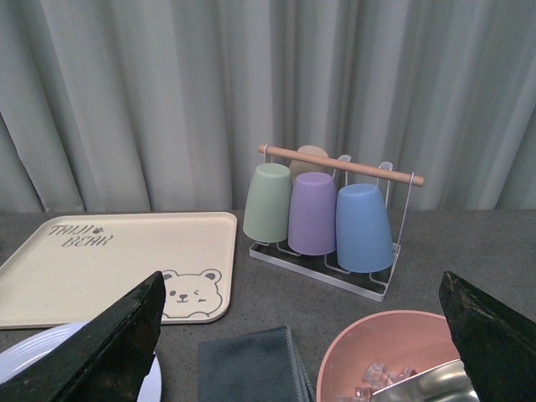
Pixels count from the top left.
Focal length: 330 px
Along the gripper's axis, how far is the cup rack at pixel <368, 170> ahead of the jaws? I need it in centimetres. 35.6 cm
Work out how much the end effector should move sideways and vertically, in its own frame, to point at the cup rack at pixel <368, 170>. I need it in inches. 5.1 in right; 4.8 in down
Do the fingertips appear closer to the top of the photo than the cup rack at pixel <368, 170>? no
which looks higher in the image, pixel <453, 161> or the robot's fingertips pixel <453, 161>
